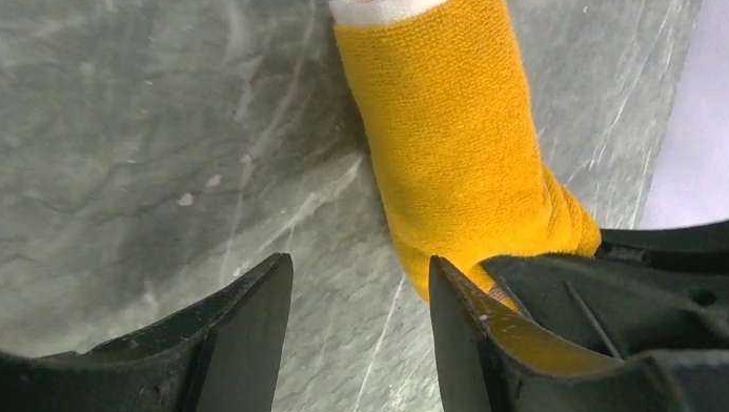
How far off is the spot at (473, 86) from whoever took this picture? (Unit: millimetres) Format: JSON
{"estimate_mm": 141}
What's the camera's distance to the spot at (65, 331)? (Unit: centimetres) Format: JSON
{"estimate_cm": 13.5}
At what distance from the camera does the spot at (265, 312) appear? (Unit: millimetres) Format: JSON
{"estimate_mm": 109}
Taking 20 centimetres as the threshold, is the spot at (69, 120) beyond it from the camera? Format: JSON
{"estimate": false}
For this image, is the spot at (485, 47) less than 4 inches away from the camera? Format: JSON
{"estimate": false}
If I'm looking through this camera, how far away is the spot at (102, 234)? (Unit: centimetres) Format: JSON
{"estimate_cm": 13.4}
